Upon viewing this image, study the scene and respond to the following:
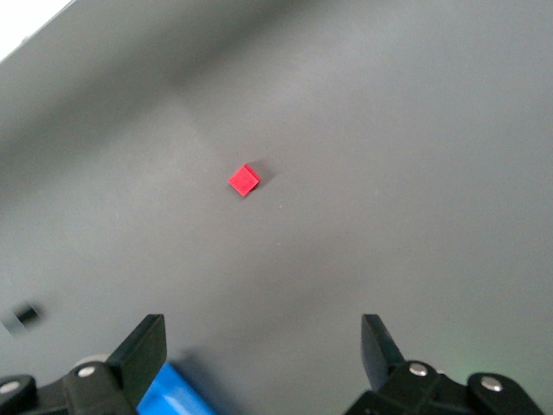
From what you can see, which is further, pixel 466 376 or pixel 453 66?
pixel 466 376

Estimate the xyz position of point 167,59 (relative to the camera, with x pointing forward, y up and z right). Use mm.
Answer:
(530, 239, -178)

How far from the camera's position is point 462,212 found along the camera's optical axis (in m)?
0.560

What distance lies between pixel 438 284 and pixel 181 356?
50.1 centimetres

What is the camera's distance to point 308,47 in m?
0.517

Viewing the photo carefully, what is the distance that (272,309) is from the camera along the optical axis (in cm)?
61.6

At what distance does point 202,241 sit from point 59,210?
265mm

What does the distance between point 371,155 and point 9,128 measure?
0.615 metres

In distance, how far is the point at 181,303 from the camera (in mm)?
623

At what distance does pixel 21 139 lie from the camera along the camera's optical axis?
1.869ft

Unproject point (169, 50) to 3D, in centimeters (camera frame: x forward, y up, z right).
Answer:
(52.7, 25.1, -17.3)

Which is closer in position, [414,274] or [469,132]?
[469,132]

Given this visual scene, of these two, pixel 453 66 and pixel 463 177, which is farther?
pixel 463 177

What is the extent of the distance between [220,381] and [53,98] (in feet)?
1.957

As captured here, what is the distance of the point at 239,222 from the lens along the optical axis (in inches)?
22.97

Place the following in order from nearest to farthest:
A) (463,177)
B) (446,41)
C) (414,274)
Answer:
(446,41) < (463,177) < (414,274)

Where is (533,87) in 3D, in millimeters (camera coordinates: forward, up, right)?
(513, 188, 395)

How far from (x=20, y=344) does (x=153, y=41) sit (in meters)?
0.636

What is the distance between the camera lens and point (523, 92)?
0.515 metres

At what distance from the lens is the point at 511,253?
22.49 inches

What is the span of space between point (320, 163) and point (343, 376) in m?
0.411

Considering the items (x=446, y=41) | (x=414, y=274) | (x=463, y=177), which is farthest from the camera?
(x=414, y=274)

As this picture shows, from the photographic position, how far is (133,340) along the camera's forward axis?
0.128 metres
